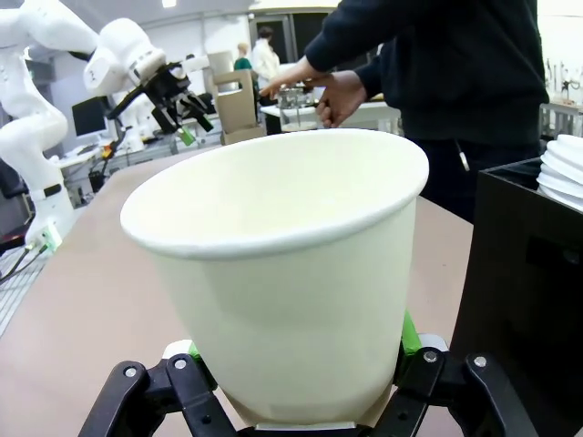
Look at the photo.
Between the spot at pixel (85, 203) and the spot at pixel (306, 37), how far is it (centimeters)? I get 542.4 centimeters.
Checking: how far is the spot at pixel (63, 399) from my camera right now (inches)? About 7.9 inches from the camera.
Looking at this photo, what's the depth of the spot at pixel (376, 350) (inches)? 3.2 inches, roughly.
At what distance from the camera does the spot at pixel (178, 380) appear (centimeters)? Close to 8.8 centimeters.
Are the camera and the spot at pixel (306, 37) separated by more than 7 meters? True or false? False
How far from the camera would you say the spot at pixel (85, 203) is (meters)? 2.222 meters, roughly.
